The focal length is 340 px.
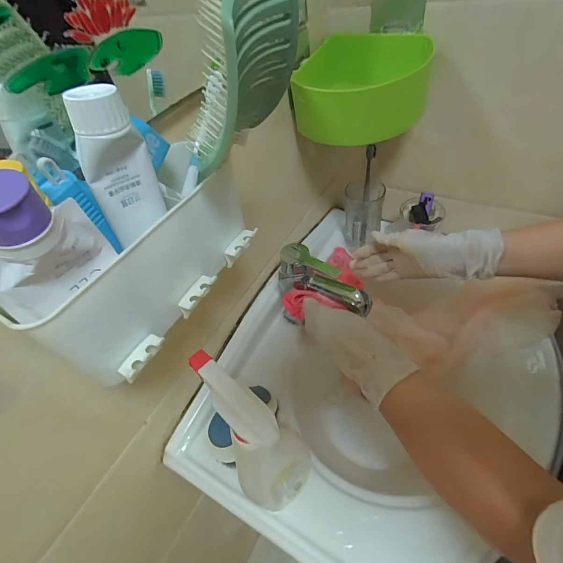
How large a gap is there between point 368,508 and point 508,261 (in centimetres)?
35.8

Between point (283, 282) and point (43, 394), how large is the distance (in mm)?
358

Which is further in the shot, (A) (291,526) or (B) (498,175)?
(B) (498,175)

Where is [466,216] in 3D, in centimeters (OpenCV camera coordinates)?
(35.8, -12.5, 65.6)

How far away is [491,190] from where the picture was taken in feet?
2.006

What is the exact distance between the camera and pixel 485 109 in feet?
1.723

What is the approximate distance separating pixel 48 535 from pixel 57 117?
0.419m

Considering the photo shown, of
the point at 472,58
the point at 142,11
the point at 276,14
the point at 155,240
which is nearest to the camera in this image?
the point at 276,14

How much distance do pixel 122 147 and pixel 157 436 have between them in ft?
1.330

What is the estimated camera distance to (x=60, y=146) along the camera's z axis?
0.902ft

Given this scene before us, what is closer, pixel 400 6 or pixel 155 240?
pixel 155 240

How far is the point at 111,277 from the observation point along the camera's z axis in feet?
0.785

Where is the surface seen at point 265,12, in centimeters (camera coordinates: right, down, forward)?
(-0.9, -15.0, 19.0)

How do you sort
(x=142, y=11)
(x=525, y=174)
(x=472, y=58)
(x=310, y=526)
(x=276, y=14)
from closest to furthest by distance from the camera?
(x=276, y=14), (x=310, y=526), (x=472, y=58), (x=525, y=174), (x=142, y=11)

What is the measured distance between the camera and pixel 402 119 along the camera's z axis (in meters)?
0.473

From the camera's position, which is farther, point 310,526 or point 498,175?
point 498,175

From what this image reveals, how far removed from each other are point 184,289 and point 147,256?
0.063 metres

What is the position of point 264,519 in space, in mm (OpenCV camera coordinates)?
(-21, 298, 427)

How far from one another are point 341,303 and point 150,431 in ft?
1.058

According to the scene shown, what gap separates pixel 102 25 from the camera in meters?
0.253

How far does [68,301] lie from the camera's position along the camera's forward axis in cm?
21.7

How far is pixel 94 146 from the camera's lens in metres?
0.218

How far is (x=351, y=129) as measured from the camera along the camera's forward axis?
0.478 m
